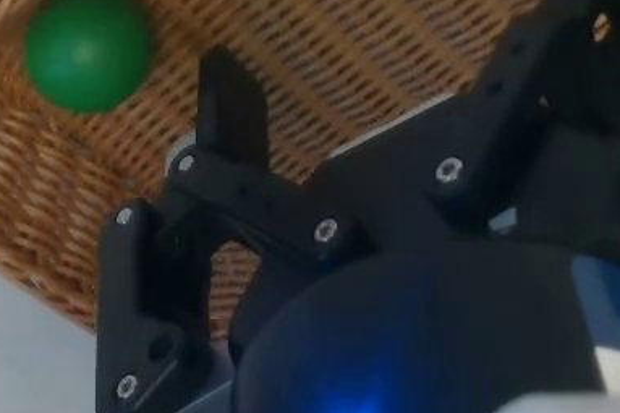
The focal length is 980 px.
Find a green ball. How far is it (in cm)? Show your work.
Position in the image: (86, 44)
Edges: (41, 92), (139, 3)
Apparent size = sqrt((139 - 41)^2 + (92 - 3)^2) = 132 px
True size: about 4.4 cm
Distance = focal length * true size / apparent size = 980 * 4.4 / 132 = 32.7 cm
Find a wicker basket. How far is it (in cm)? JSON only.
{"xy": [5, 191], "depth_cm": 36.9}
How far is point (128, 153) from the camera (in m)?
0.394
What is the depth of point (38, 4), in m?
0.309
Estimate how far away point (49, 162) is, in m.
0.384
